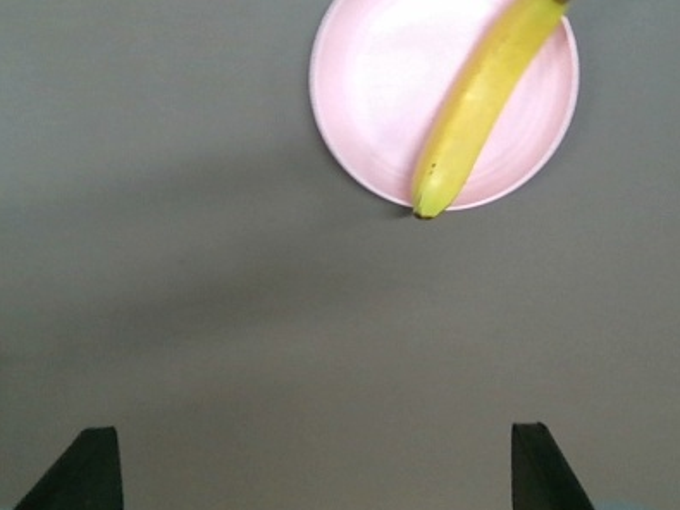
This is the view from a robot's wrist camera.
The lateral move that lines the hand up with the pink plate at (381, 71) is 0.030 m to the right.
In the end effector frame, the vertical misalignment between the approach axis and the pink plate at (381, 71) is 0.112 m up.
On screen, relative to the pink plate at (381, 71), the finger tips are lower.
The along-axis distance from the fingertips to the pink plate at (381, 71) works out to 0.364 m.
